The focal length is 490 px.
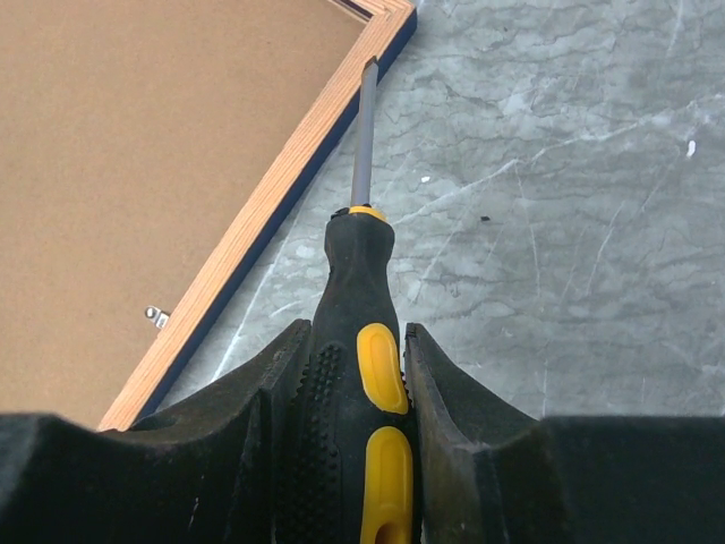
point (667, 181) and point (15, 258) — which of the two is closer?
point (667, 181)

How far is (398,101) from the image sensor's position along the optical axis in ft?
0.846

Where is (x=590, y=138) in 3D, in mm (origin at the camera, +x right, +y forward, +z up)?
(114, 240, 66)

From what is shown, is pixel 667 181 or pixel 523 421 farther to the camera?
pixel 667 181

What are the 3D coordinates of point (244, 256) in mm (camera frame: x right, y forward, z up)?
(-60, 251, 8)

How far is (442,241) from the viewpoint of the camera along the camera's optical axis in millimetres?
252

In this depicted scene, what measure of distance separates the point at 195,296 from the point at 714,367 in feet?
0.843

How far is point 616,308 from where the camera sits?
236 mm

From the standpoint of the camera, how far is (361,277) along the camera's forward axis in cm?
12.6

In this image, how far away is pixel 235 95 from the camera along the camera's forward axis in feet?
0.869

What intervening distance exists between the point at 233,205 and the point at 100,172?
8.0cm

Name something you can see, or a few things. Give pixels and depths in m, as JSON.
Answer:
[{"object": "black-and-yellow screwdriver", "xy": [365, 261], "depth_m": 0.130}]

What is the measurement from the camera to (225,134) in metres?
0.266

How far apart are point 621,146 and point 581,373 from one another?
0.114 m

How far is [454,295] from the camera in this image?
0.819ft

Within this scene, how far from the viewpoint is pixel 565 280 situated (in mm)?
241

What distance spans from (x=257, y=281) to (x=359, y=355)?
0.169 m

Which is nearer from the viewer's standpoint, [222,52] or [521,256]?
[521,256]
